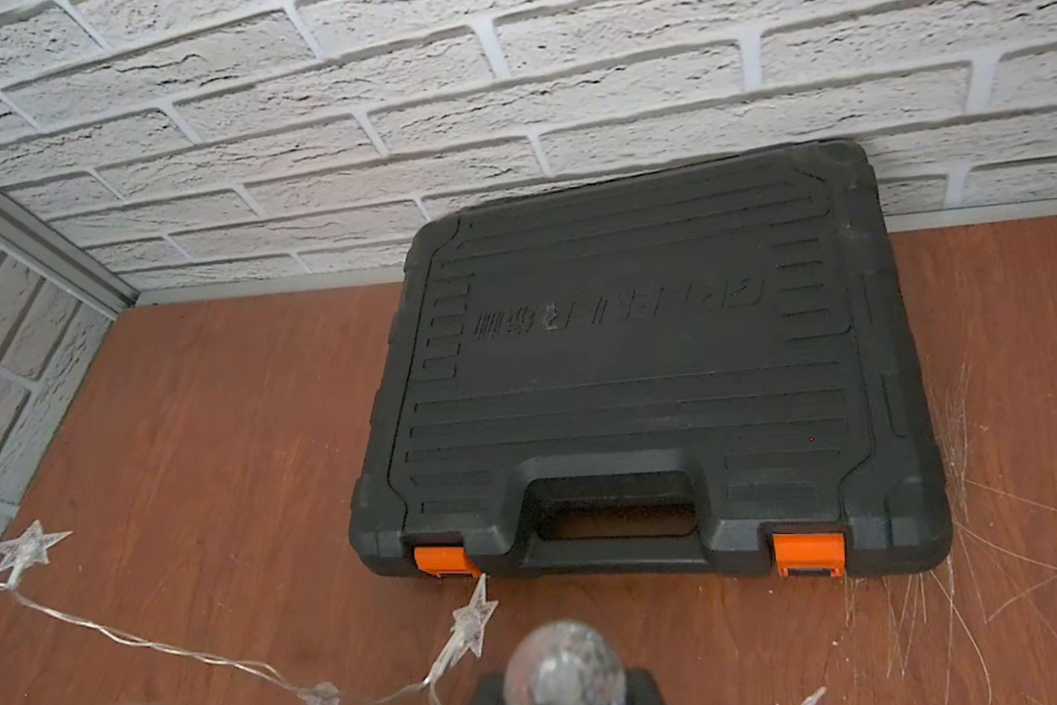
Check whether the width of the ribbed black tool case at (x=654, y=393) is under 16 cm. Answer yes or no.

No.

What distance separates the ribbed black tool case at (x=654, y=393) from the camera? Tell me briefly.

The camera is separated from the ribbed black tool case at (x=654, y=393) by 399 mm.

